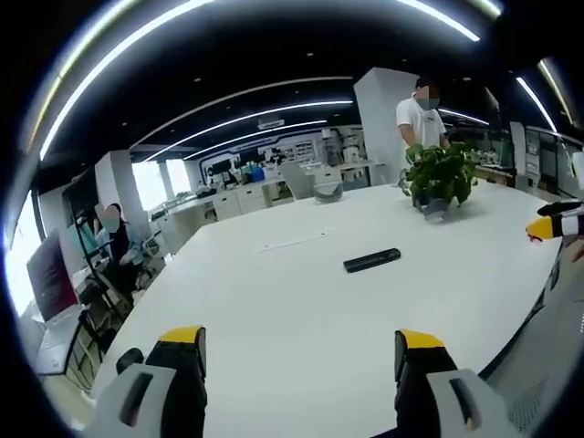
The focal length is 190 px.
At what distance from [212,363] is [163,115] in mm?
3890

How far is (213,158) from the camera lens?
515.6 centimetres

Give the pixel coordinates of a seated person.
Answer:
(114, 242)

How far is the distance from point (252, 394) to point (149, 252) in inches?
84.93

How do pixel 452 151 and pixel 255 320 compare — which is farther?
pixel 452 151

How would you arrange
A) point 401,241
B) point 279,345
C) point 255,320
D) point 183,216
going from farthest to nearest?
point 183,216
point 401,241
point 255,320
point 279,345

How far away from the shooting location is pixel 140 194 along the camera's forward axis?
334.6 centimetres

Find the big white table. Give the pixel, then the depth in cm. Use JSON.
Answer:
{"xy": [274, 310], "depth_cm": 37.5}

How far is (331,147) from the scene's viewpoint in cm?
302.9

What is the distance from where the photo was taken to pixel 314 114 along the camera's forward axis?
15.568 ft

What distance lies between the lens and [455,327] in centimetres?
21.9

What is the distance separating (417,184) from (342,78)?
10.702 ft

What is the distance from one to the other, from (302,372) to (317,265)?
0.971ft

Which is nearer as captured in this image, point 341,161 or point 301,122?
point 341,161

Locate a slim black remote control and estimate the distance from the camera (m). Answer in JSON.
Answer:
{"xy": [370, 261], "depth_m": 0.452}

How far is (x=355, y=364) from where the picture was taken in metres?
0.229

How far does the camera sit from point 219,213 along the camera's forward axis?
257.8cm

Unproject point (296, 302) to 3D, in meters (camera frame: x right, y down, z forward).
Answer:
(-0.013, 0.143, 0.388)

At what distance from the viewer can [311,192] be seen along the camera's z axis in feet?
5.533

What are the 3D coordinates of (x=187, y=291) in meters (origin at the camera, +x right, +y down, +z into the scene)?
(-0.346, 0.173, 0.490)
